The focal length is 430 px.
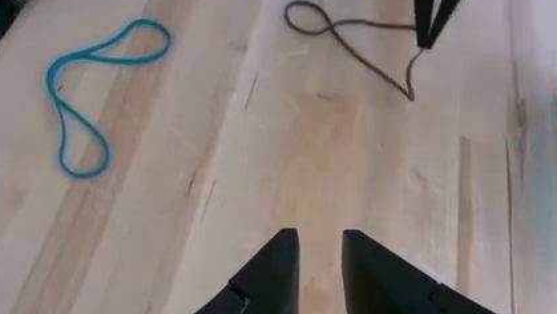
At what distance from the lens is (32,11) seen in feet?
0.91

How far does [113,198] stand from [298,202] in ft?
0.36

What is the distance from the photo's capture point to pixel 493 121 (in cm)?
35.6

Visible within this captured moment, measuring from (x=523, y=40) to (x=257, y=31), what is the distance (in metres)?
0.27

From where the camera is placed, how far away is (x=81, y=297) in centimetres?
21.8

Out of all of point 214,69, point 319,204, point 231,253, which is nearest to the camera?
point 231,253

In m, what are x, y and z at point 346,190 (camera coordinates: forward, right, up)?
(0.287, 0.045, -0.023)

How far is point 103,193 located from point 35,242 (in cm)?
4.1

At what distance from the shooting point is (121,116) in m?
0.27

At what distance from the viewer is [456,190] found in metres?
0.31

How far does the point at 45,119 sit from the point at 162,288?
0.387 ft

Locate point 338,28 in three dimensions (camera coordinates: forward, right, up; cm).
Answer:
(34.9, 4.8, 10.2)

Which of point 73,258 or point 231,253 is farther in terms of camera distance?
point 231,253

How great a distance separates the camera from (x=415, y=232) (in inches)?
11.39

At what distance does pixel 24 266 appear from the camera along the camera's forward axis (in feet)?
0.71

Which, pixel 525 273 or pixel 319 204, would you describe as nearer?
pixel 319 204

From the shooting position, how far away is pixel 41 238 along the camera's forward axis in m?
0.22
